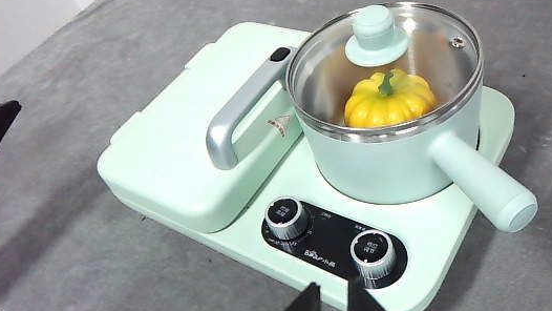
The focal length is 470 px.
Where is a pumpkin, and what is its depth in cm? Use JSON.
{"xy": [394, 97], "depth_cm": 39.1}
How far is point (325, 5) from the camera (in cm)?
71.9
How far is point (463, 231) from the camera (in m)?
0.381
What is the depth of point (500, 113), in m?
0.438
